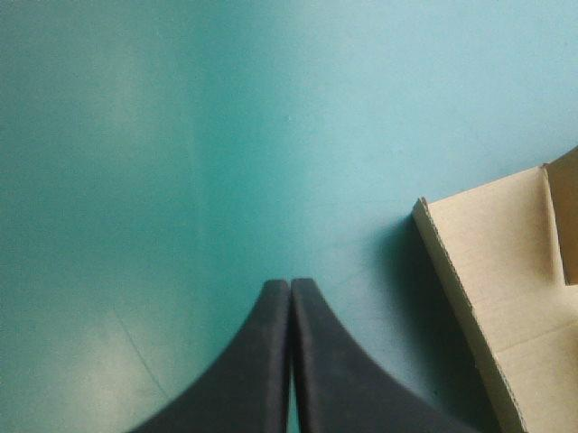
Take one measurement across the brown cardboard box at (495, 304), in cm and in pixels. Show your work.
Actual size ≈ 15.5 cm
Edge pixels: (495, 181), (495, 409)
Size in the image = 409 − 181 = 228 px
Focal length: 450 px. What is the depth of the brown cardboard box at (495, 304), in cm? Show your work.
Distance from the camera = focal length × actual size / size in the image = 450 × 15.5 / 228 = 30.6 cm
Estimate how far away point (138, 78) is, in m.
0.360
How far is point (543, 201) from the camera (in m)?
0.323
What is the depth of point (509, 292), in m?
0.312
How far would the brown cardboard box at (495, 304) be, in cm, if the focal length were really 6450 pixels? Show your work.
Distance from the camera = focal length × actual size / size in the image = 6450 × 15.5 / 228 = 438.5 cm
